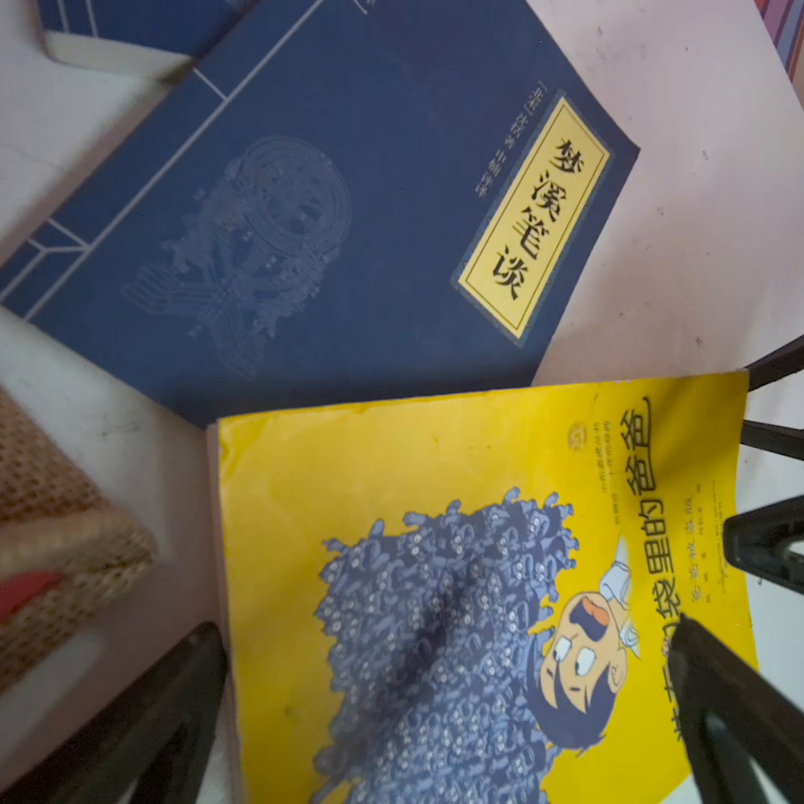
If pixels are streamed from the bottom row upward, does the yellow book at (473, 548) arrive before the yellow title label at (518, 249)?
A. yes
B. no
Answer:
A
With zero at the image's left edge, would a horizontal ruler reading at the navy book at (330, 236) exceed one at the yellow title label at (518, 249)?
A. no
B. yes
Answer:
A
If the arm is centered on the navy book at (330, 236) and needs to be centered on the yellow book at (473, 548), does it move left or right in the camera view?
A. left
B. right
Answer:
B
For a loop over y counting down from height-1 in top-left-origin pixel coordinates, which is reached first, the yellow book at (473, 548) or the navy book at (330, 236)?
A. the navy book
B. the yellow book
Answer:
B
